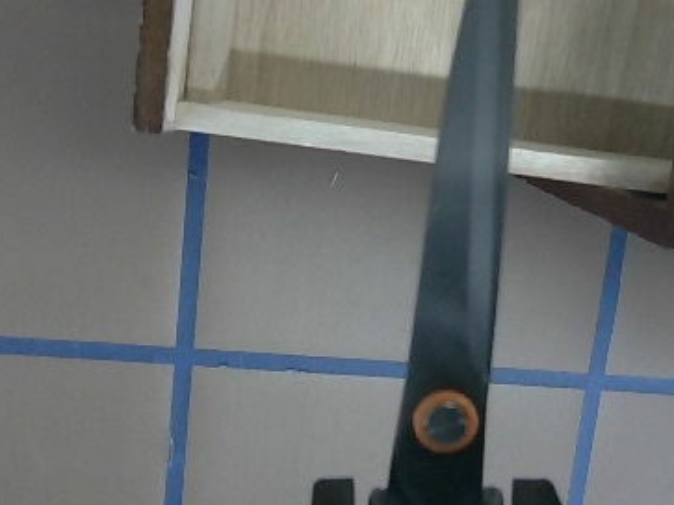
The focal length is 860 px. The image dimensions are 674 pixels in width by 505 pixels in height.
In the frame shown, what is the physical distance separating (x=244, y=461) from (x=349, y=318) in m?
0.102

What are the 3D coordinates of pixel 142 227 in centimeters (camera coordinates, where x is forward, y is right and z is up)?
(45.5, -10.2, 1.3)

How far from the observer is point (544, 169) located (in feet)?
0.983

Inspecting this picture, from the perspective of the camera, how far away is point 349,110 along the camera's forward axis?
1.095ft

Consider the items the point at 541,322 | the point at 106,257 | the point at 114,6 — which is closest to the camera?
the point at 114,6

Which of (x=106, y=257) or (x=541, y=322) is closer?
(x=106, y=257)

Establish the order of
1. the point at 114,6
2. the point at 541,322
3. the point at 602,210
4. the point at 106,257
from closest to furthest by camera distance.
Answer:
the point at 602,210, the point at 114,6, the point at 106,257, the point at 541,322

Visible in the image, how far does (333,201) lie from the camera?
462 mm

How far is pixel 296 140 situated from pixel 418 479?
0.167m

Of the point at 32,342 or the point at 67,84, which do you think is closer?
the point at 67,84

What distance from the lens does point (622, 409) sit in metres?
0.510

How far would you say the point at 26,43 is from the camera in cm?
42.8

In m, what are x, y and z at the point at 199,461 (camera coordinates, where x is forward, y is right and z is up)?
(0.490, -0.077, -0.117)

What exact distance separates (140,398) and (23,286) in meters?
0.086

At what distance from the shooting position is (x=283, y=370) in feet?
1.583

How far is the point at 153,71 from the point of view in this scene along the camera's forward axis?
26.5cm

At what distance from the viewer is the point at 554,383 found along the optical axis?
1.647ft

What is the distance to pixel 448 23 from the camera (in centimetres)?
32.6

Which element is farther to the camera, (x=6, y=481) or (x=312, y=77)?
(x=6, y=481)

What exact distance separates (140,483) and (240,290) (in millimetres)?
125

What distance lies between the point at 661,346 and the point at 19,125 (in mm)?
377

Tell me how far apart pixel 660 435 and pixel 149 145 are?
0.344 meters

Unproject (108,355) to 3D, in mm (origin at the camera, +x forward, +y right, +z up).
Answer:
(470, -123, -55)
